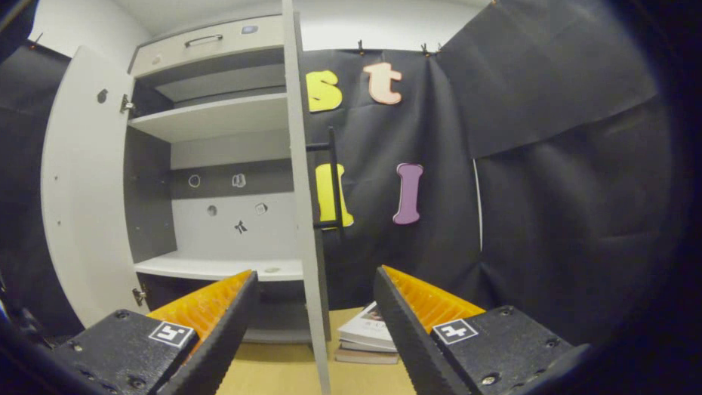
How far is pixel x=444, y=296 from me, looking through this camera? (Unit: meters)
0.108 m
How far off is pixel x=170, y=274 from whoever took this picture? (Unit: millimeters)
430 mm
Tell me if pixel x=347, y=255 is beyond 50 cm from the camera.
Yes
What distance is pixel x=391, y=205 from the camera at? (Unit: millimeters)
1000 mm
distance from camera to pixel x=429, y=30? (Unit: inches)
43.8 in
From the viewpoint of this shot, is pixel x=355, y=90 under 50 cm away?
No
